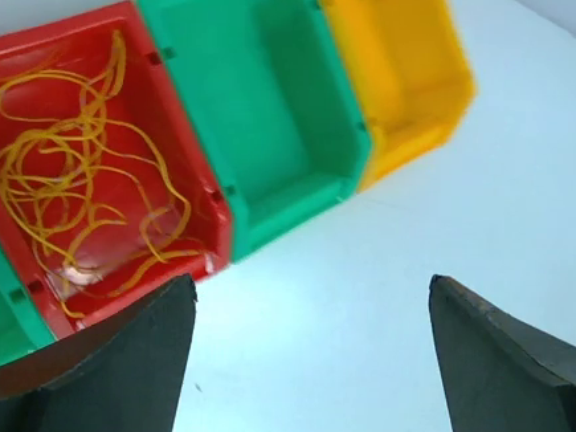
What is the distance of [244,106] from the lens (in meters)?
0.413

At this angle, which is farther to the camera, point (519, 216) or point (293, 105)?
point (519, 216)

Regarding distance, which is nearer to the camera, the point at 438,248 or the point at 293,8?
the point at 293,8

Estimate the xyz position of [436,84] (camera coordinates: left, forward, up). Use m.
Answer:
(-0.130, 0.450, 0.115)

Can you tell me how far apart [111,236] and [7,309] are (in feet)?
0.257

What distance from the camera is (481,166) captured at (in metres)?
0.541

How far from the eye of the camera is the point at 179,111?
0.315 m

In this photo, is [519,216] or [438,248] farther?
[519,216]

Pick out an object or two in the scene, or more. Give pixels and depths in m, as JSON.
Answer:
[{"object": "red bin", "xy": [23, 36], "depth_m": 0.276}]

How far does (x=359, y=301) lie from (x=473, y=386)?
1.203 feet

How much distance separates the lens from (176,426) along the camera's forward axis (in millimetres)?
396

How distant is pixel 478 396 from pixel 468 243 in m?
0.454

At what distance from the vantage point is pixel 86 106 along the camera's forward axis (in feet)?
1.130

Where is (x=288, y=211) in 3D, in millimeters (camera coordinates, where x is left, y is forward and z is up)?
(0, 386, 3)

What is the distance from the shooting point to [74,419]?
7.9cm

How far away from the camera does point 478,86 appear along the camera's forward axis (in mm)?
538

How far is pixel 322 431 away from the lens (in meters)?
0.455
